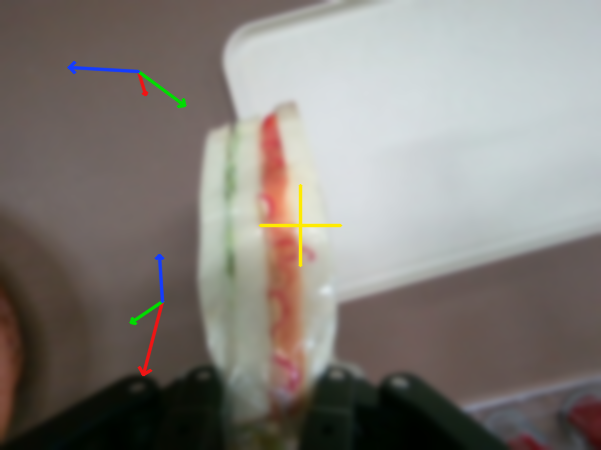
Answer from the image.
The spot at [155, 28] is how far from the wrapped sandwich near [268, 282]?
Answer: 31.1 centimetres
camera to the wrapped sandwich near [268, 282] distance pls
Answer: 12.7 centimetres
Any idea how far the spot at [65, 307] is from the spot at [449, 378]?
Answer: 39.4 centimetres
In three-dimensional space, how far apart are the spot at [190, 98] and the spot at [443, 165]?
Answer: 24.7 centimetres
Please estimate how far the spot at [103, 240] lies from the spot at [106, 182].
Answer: 5.6 centimetres
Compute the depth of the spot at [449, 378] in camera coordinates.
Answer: 37.5 centimetres
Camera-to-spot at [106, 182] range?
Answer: 34.4 centimetres
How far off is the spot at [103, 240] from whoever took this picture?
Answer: 35.0 centimetres
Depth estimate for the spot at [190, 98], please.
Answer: 33.7 centimetres
